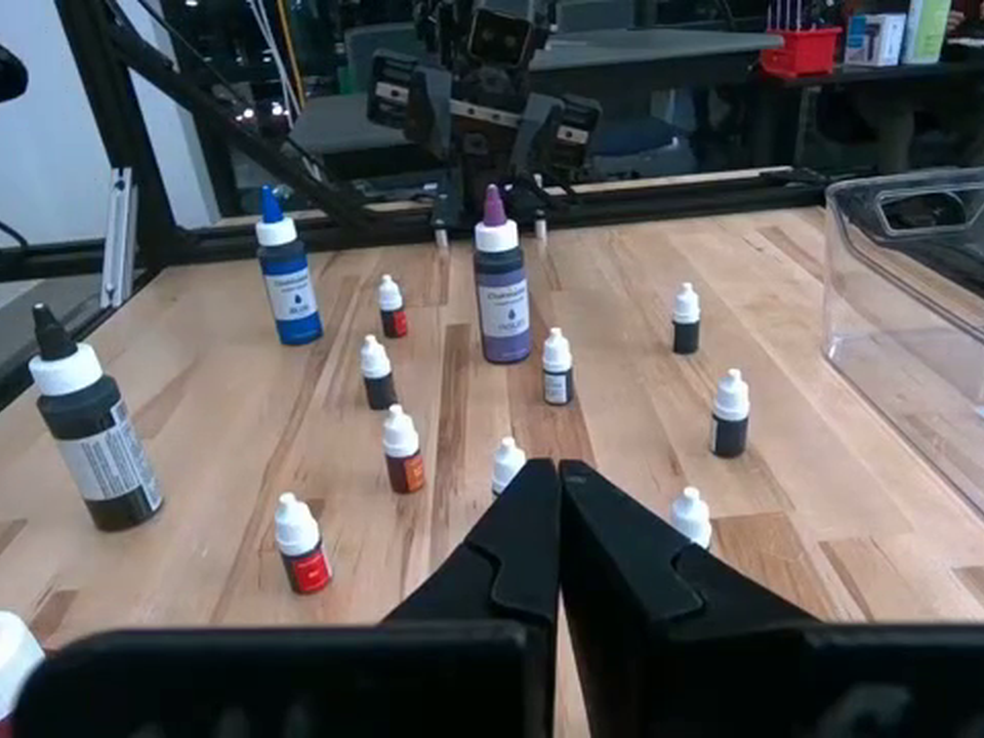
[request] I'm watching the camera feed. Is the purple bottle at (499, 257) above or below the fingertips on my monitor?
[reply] above
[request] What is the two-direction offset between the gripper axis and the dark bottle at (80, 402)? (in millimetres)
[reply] 208 left and 68 down
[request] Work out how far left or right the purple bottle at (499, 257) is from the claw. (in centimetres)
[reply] 1.0 left
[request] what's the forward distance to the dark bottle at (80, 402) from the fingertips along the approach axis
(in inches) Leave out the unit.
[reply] 7.5
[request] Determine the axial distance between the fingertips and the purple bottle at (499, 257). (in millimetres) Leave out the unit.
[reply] 335
